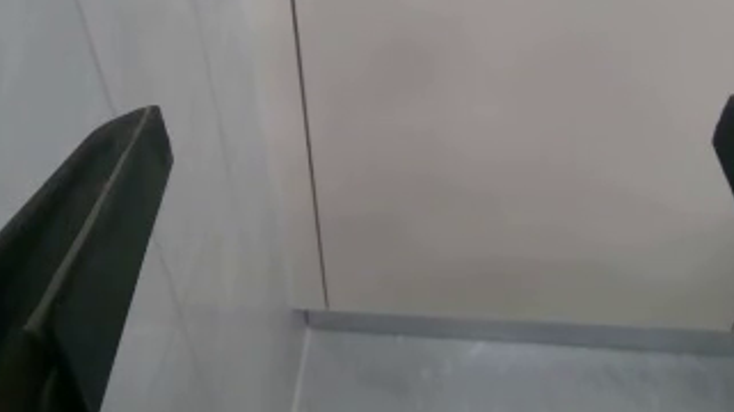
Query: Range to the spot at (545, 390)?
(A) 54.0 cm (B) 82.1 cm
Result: B
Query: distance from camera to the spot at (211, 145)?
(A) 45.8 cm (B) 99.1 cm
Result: A
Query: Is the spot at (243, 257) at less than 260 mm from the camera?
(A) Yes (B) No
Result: B
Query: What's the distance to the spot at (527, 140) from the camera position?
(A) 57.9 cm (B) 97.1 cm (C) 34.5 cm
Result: A
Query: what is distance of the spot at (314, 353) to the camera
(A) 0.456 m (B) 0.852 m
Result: B
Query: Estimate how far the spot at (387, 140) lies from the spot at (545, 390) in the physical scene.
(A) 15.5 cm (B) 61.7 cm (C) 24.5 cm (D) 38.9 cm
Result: D
